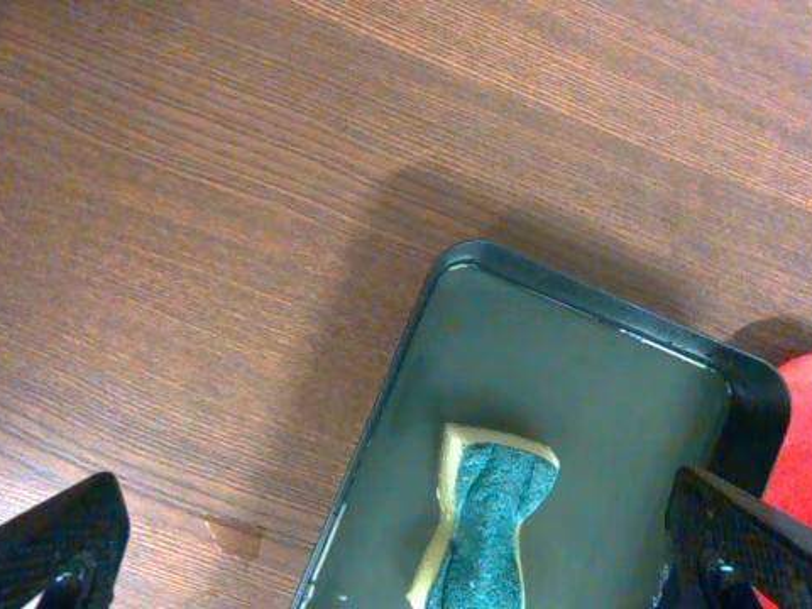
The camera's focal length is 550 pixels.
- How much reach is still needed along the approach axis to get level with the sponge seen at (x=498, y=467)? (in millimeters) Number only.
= 130
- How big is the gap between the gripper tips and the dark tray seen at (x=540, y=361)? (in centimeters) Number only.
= 21.2
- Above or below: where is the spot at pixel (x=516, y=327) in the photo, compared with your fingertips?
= above
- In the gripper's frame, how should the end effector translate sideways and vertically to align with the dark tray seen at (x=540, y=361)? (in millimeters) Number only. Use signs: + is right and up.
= (75, -84)
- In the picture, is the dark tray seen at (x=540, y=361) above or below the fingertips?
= above
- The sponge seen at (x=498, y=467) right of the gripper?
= yes
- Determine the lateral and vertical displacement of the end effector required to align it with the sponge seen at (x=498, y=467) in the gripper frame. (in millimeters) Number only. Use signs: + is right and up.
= (46, -112)
